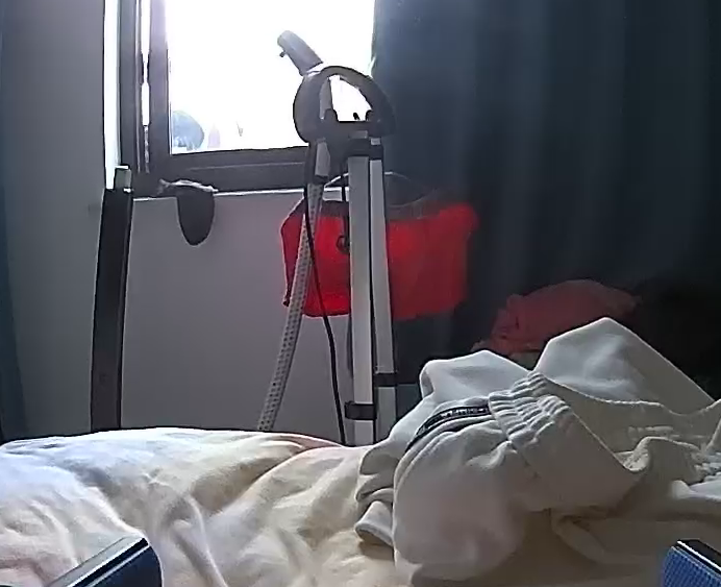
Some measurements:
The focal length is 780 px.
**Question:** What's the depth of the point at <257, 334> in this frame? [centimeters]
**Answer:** 185.3 centimeters

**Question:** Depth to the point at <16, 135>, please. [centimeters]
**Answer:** 193.8 centimeters

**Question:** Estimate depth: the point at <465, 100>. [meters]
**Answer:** 1.712 meters

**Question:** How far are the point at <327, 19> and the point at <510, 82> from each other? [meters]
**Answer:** 0.510 meters

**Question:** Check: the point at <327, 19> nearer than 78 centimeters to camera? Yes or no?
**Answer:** No

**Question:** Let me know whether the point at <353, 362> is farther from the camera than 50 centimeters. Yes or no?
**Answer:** Yes

